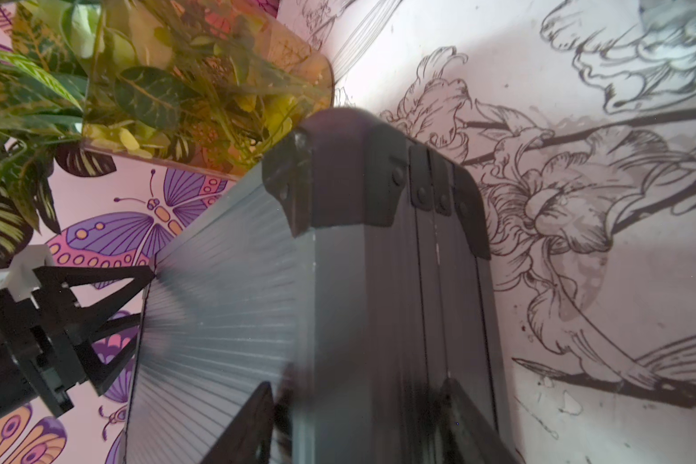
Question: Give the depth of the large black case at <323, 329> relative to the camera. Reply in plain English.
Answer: 3 inches or so.

